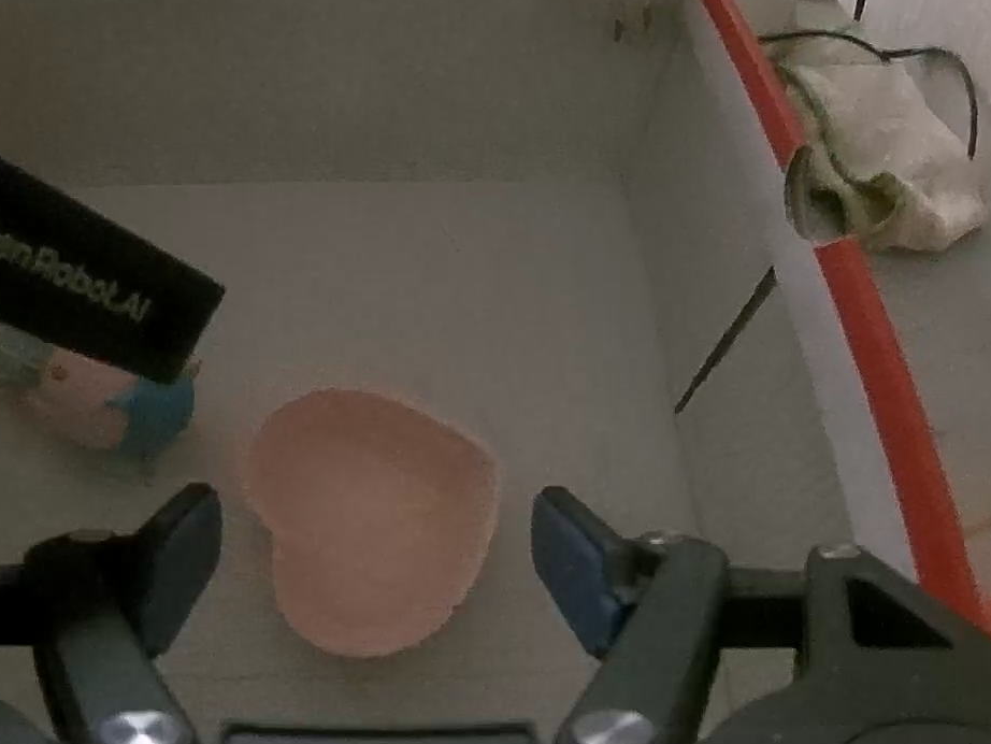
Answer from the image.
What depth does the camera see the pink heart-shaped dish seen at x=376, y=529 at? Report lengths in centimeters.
20.1 cm
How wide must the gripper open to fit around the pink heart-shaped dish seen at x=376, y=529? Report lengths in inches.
2.6 in
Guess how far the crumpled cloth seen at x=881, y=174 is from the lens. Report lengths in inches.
11.2 in
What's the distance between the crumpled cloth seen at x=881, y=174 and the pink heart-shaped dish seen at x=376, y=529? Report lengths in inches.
10.0 in
